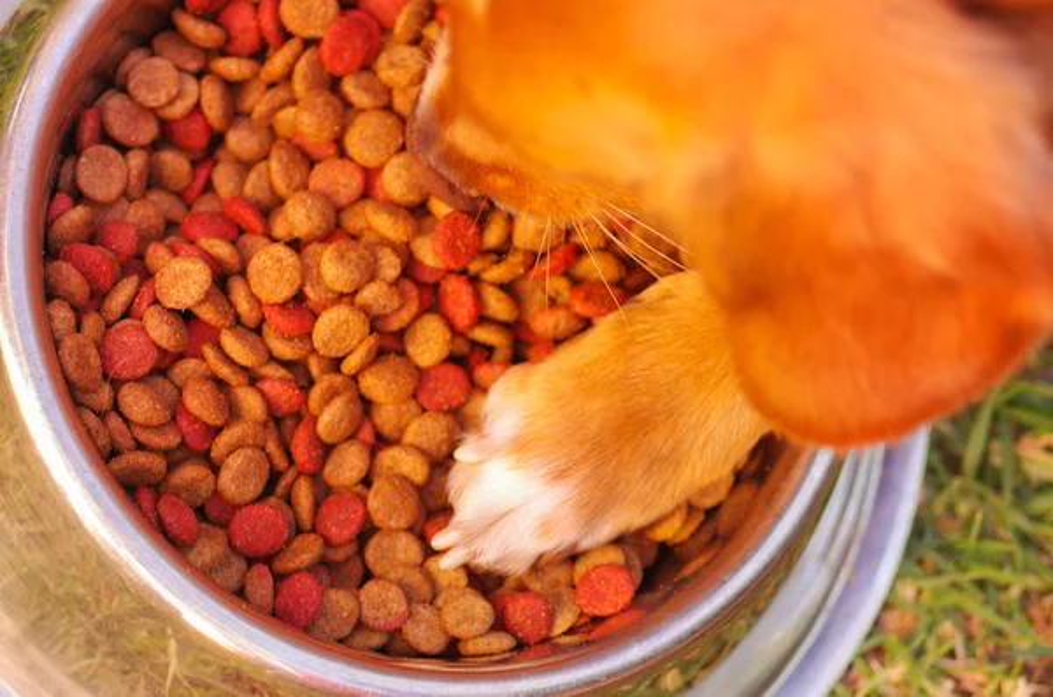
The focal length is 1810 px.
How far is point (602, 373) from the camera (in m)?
0.323
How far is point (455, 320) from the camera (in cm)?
33.7
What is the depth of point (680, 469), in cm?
32.1
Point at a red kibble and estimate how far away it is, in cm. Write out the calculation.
Location: (350, 43)
Edges: (327, 69), (372, 18)
Size in the image = √((372 − 327)² + (69 − 18)²) = 68 px
Real size ≈ 1.3 cm
Distance from the camera = focal length × real size ÷ size in the image = 1810 × 1.3 ÷ 68 = 34.6 cm
